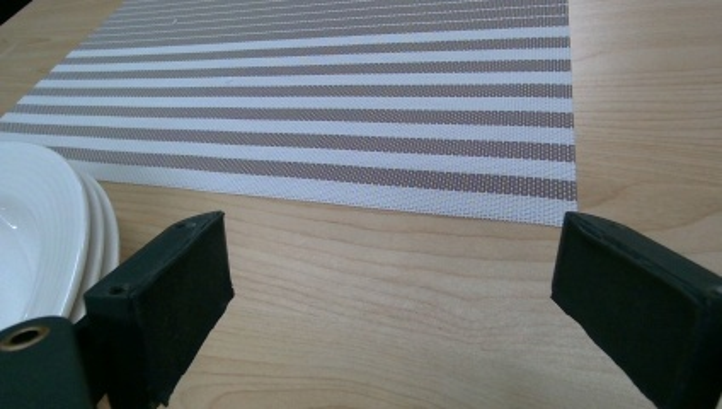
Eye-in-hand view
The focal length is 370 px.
Question: What's the camera's distance to the spot at pixel (649, 232)?
Answer: roughly 6.0 inches

Question: At what distance from the camera does the striped mat at (341, 94) appear?
Answer: roughly 9.6 inches

Question: How far off is the spot at pixel (460, 201) from whoever took this picture?
Answer: roughly 7.1 inches

